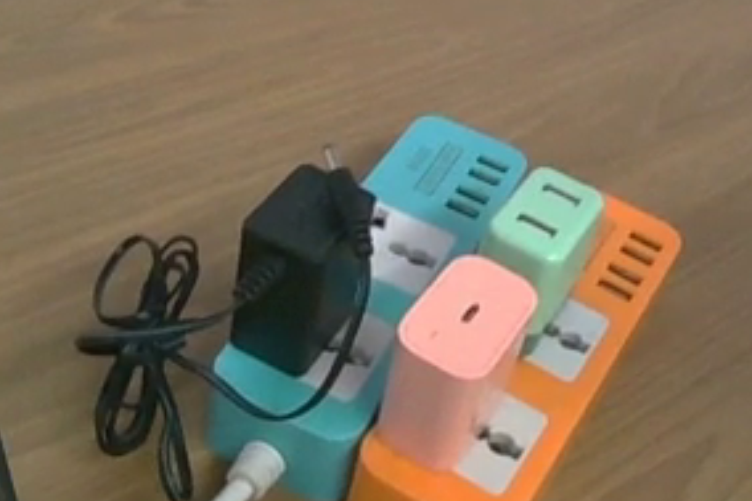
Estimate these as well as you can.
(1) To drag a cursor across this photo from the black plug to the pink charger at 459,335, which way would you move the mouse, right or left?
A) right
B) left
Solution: A) right
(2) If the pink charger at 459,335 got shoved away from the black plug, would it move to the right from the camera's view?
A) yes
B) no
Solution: A) yes
